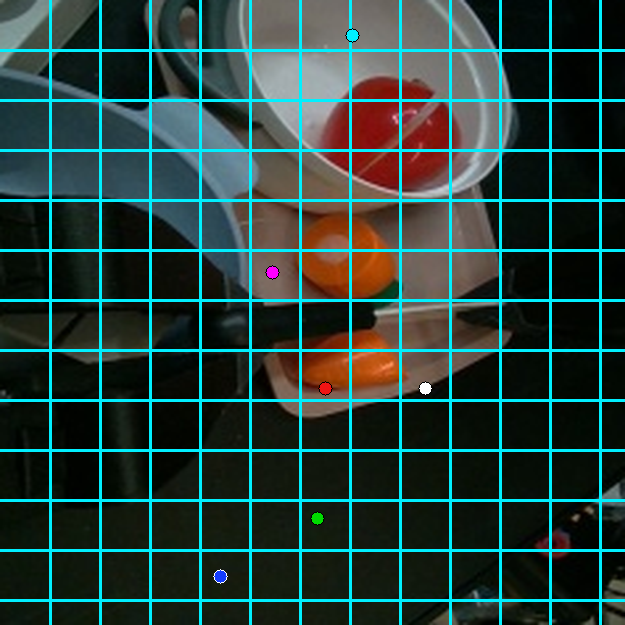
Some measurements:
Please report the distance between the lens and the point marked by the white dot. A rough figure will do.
23 centimeters.
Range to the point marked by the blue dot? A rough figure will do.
18 centimeters.
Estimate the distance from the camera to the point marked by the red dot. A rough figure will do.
20 centimeters.
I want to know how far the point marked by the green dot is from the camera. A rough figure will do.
20 centimeters.
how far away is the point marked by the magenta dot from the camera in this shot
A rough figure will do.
20 centimeters.
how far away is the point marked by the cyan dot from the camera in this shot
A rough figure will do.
20 centimeters.
